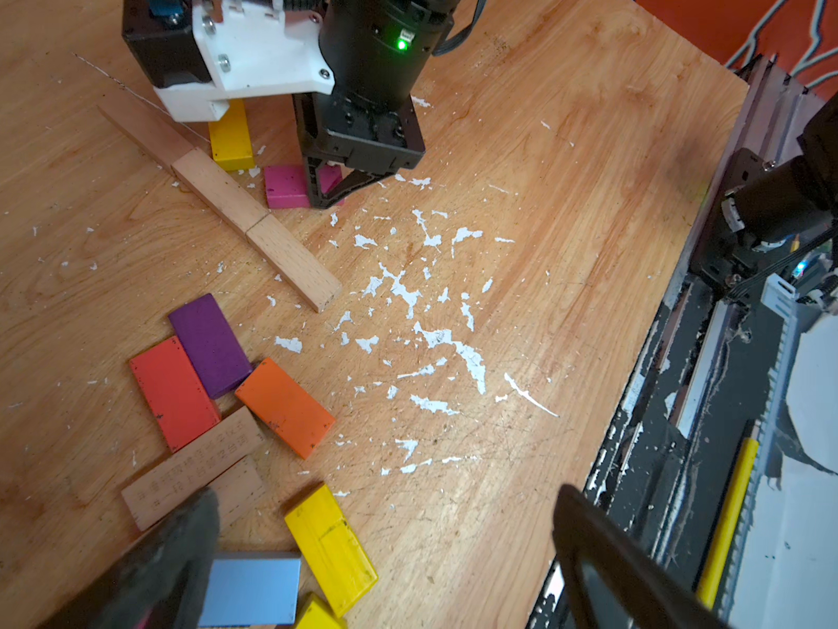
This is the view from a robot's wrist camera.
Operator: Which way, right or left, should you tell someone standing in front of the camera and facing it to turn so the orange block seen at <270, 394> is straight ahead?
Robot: right
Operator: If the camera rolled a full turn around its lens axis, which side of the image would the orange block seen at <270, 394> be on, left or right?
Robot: left
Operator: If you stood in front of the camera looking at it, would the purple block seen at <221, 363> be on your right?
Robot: yes
